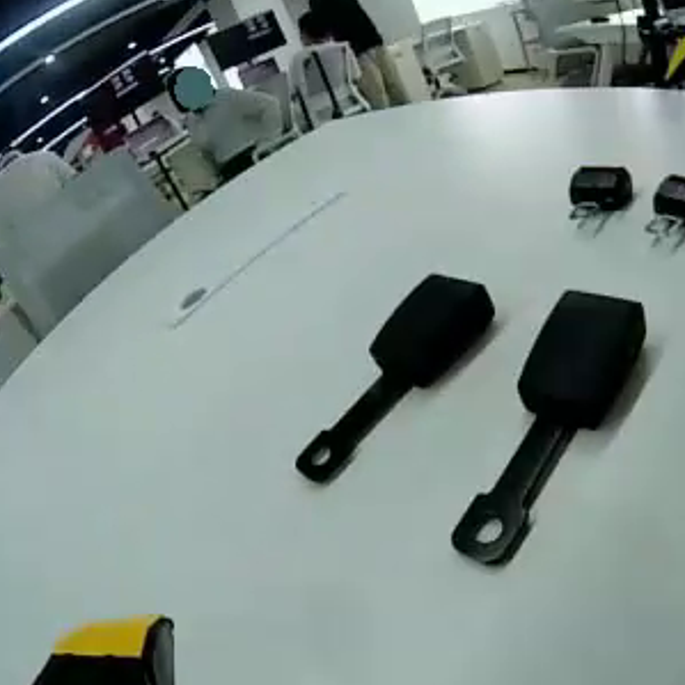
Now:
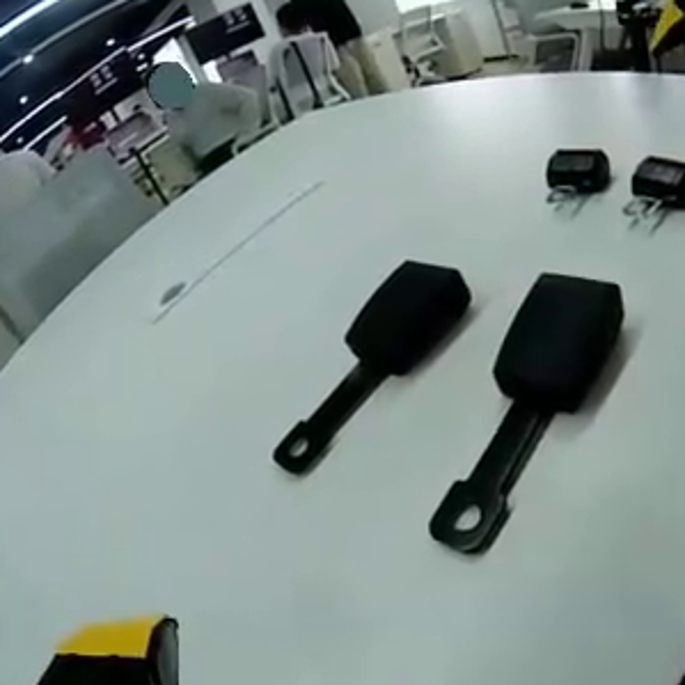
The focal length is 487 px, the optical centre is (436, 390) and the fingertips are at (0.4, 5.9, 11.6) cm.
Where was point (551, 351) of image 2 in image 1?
[574, 368]
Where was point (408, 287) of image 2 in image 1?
[433, 300]
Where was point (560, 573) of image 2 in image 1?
[578, 586]
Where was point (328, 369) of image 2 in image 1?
[351, 380]
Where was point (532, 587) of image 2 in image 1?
[550, 600]
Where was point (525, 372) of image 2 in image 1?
[549, 387]
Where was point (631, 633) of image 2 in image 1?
[645, 647]
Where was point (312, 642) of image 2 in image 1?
[331, 647]
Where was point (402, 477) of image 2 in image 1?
[425, 489]
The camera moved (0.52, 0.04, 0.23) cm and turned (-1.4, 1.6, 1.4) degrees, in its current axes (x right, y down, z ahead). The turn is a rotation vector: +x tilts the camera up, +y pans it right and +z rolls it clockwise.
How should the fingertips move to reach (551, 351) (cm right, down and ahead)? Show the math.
In image 1: (574, 368)
Lens distortion: small
Without the rotation = (574, 368) rotated by (1.4, -1.6, -1.4) degrees = (559, 353)
Disparity in x = 559 - 551 = 8 px, too small to triangulate
Depth by eye ≈ 22.9 cm
Right of the camera = (x - centre x) · depth / focal length = (551 - 436) · 22.9 / 487 = 5.4 cm
Down from the camera = (y - centre y) · depth / focal length = (351 - 390) · 22.9 / 487 = -1.8 cm
Offset = (right, down, depth) - fingertips = (5.4, -1.8, 22.9) - (0.4, 5.9, 11.6) = (5.0, -7.7, 11.3) cm
Between the fingers? no
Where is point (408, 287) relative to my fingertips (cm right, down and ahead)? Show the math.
In image 1: (433, 300)
Lens distortion: small
Without the rotation = (433, 300) rotated by (1.4, -1.6, -1.4) degrees = (417, 288)
Disparity in x = 417 - 408 = 9 px, too small to triangulate
Depth by eye ≈ 29.6 cm
Right of the camera = (x - centre x) · depth / focal length = (408 - 436) · 29.6 / 487 = -1.7 cm
Down from the camera = (y - centre y) · depth / focal length = (287 - 390) · 29.6 / 487 = -6.3 cm
Offset = (right, down, depth) - fingertips = (-1.7, -6.3, 29.6) - (0.4, 5.9, 11.6) = (-2.1, -12.2, 18.0) cm
Between the fingers? no
